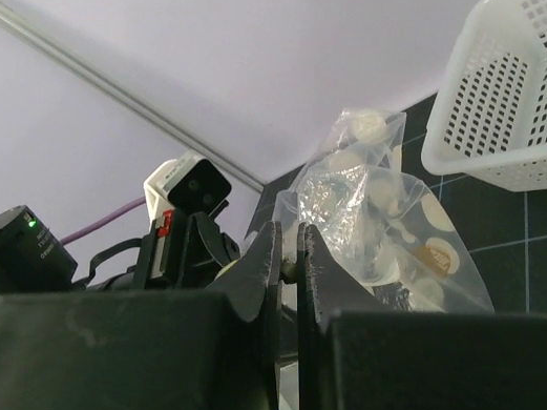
<question>Is point column 173, row 31 or point column 415, row 50 the nearer one?</question>
<answer>Point column 415, row 50.</answer>
<question>Depth to point column 156, row 210, please.</question>
<answer>28.3 centimetres.</answer>
<question>If I'm looking through this camera, how far away is point column 517, row 288?</question>
<answer>36.7 centimetres.</answer>
